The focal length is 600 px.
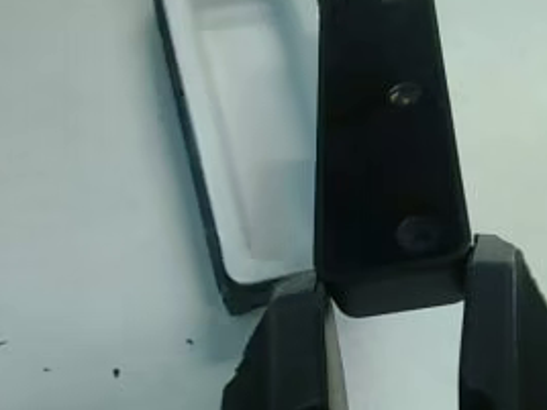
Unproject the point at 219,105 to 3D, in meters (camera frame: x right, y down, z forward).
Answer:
(-0.015, -0.030, 0.199)

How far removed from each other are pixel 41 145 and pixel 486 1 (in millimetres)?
151

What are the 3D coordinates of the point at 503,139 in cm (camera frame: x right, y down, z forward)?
(7.5, -2.2, 19.5)

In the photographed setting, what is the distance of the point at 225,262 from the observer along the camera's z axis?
0.528ft

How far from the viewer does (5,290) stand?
0.184 meters

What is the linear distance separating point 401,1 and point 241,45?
0.073 m

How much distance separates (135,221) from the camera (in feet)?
0.622

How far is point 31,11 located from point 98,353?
10.9 centimetres

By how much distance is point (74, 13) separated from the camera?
21.5 cm

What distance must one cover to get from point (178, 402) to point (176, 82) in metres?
0.089

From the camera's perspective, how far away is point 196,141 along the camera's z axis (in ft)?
0.568

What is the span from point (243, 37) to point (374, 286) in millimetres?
118

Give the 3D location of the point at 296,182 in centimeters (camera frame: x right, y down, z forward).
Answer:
(0.7, -0.7, 18.9)

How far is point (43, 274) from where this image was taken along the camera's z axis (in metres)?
0.185

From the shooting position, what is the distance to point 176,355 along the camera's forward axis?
0.175 m

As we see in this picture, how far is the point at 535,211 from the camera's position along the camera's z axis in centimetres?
18.5

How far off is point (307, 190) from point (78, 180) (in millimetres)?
66

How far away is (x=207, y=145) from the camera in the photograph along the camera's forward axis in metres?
0.173
